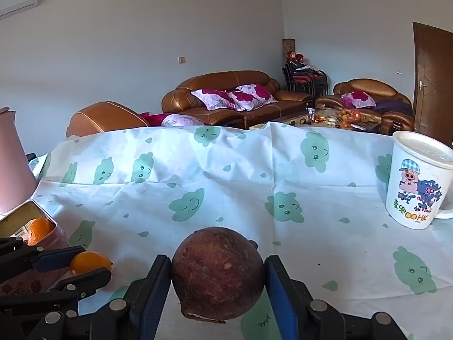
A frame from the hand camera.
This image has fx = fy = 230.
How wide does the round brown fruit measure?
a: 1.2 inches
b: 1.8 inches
b: 1.8 inches
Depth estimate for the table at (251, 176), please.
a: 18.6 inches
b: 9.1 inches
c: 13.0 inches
c: 13.0 inches
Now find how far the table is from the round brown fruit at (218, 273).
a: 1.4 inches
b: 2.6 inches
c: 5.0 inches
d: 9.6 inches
d: 9.6 inches
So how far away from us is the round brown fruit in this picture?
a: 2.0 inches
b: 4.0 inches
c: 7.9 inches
b: 4.0 inches
